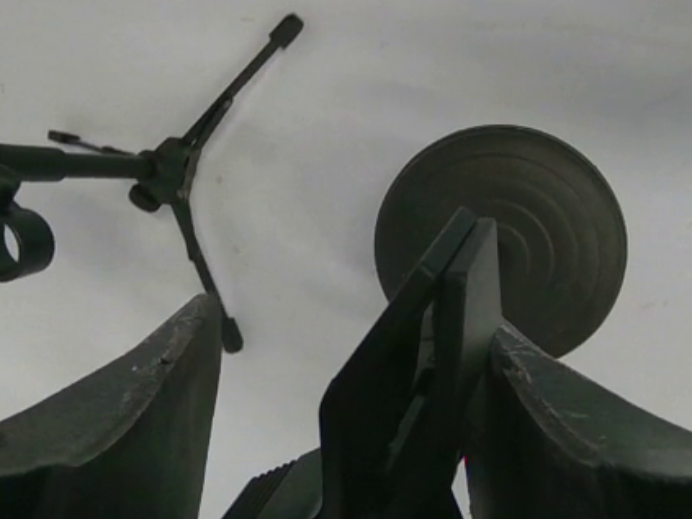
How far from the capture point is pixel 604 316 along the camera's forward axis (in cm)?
29.7

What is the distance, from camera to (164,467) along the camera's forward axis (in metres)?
0.099

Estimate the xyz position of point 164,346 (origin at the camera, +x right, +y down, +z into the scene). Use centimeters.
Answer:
(-2.8, 1.3, 11.1)

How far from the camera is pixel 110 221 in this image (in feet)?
1.659

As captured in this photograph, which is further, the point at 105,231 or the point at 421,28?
the point at 105,231

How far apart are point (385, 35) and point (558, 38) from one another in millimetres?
99

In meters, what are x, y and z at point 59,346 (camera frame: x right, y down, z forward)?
(-0.218, 0.065, 0.539)

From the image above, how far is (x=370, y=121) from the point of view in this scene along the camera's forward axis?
41.4 centimetres

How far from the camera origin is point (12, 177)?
0.304 meters

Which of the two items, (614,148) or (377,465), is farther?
(614,148)

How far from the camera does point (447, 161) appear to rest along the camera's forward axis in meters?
0.304

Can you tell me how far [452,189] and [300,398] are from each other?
0.205 m

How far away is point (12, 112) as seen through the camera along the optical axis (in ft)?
1.767

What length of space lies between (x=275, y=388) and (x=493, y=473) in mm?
358

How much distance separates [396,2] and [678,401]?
26.4 centimetres

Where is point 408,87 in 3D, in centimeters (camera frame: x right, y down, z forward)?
(3.6, -9.9, 40.2)

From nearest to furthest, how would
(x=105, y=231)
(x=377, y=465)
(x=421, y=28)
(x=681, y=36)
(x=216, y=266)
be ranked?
(x=377, y=465)
(x=681, y=36)
(x=421, y=28)
(x=216, y=266)
(x=105, y=231)

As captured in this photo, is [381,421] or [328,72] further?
[328,72]

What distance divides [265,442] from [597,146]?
0.276 meters

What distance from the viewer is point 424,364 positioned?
11.4 cm

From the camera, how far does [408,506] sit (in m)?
0.108

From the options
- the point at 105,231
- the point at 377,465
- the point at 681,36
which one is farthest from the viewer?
the point at 105,231

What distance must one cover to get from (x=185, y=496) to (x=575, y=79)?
31.8 centimetres
